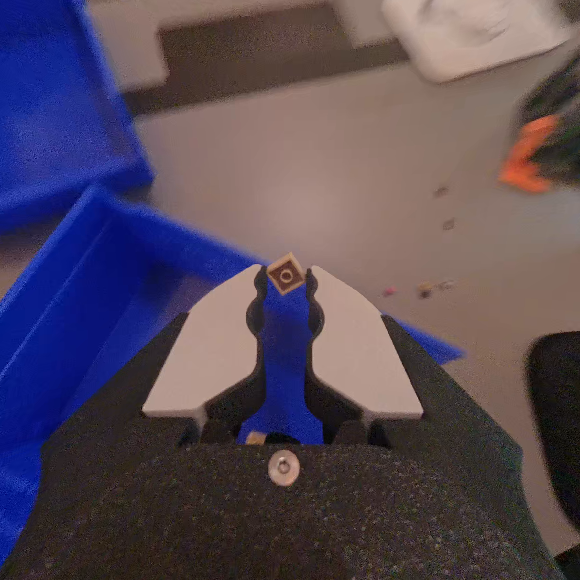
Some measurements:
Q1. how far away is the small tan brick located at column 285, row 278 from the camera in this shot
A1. 0.142 meters

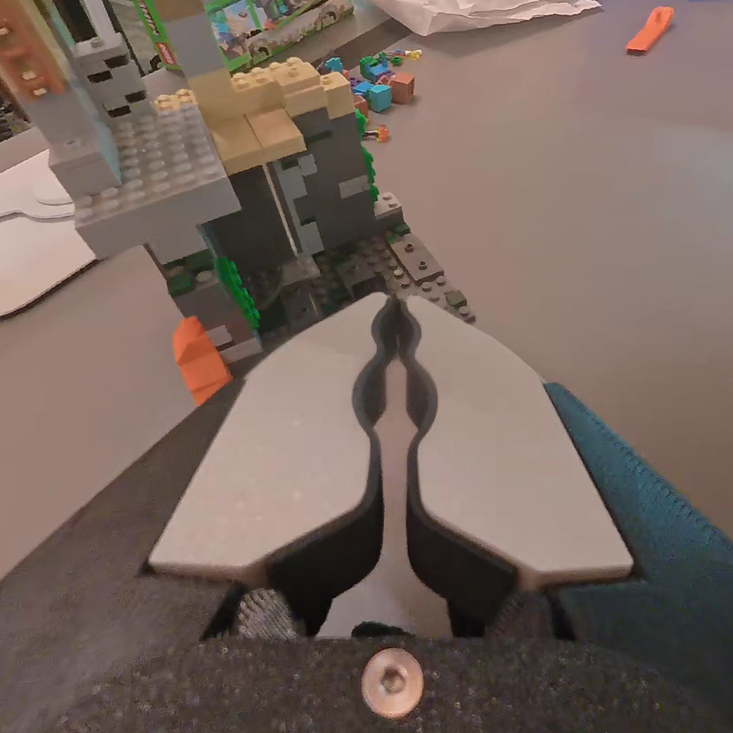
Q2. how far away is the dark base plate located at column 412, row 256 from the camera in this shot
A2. 0.260 meters

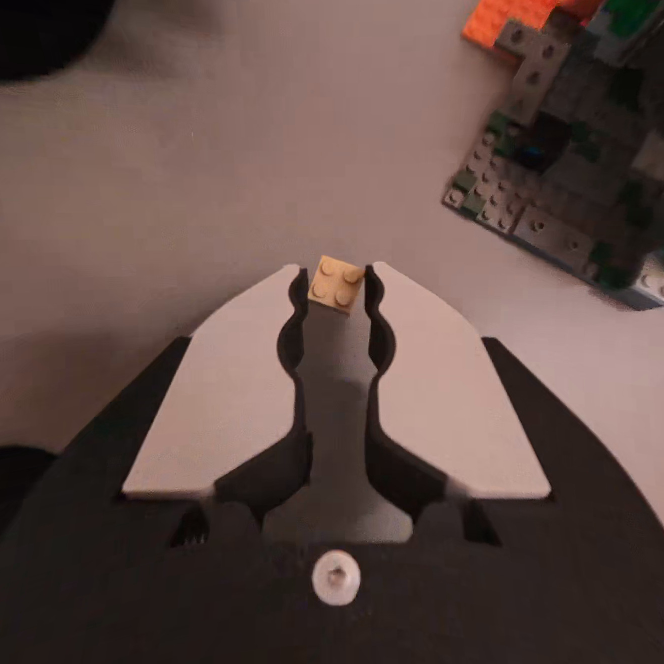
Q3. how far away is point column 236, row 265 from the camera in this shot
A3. 0.172 meters

